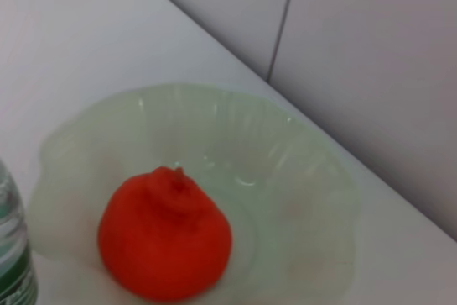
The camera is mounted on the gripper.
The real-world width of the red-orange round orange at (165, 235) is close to 0.086 m.
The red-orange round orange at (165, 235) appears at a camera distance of 0.306 m.
